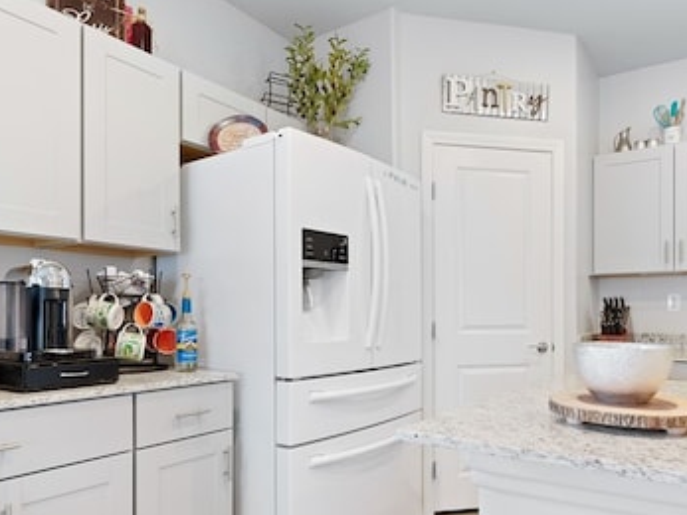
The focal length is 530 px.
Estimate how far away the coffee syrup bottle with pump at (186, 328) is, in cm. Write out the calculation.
Edge pixels: (188, 273), (184, 370)
Physical span ≈ 38.3 cm
Span in the image = √((188 − 184)² + (370 − 273)²) = 97 px
Depth = focal length × physical span ÷ span in the image = 530 × 38.3 ÷ 97 = 209.3 cm
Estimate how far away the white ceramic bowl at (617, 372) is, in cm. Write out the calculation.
Edge pixels: (576, 370), (670, 372)
Physical span ≈ 17.0 cm
Span in the image = √((670 − 576)² + (372 − 370)²) = 94 px
Depth = focal length × physical span ÷ span in the image = 530 × 17.0 ÷ 94 = 95.9 cm
